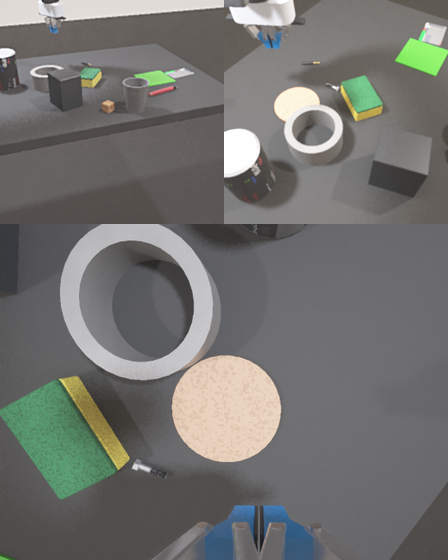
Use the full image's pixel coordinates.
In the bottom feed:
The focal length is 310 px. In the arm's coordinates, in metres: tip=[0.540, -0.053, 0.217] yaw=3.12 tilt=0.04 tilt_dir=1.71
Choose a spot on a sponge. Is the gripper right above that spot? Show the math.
Sponge: at (66, 436)
Where the gripper would land: (257, 434)
Error right in the image: about -0.151 m
Error up in the image: about 0.008 m
Image right, in the arm's axes = (cos(yaw), sin(yaw)) = (cos(3.12), sin(3.12)) = (-1.000, 0.022)
Image up, in the arm's axes = (-sin(yaw), cos(yaw)) = (-0.022, -1.000)
Move = error right * image right + error up * image up = -0.151 * (-1.000, 0.022) + 0.008 * (-0.022, -1.000) = (0.151, -0.011) m
New position = tip + move = (0.540, -0.053) + (0.151, -0.011) = (0.691, -0.064) m
Distance to move = sqrt(0.151^2 + (-0.011)^2) = 0.151 m
Lined up (within 0.02 m)? 0.151 >= 0.02, so no
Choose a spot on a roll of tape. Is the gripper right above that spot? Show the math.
Roll of tape: at (100, 281)
Where the gripper would land: (257, 434)
Error right in the image: about -0.113 m
Error up in the image: about 0.122 m
Image right, in the arm's axes = (cos(yaw), sin(yaw)) = (cos(3.12), sin(3.12)) = (-1.000, 0.022)
Image up, in the arm's axes = (-sin(yaw), cos(yaw)) = (-0.022, -1.000)
Move = error right * image right + error up * image up = -0.113 * (-1.000, 0.022) + 0.122 * (-0.022, -1.000) = (0.110, -0.124) m
New position = tip + move = (0.540, -0.053) + (0.110, -0.124) = (0.650, -0.177) m
Distance to move = sqrt(0.110^2 + (-0.124)^2) = 0.166 m
Lined up (within 0.02 m)? 0.166 >= 0.02, so no
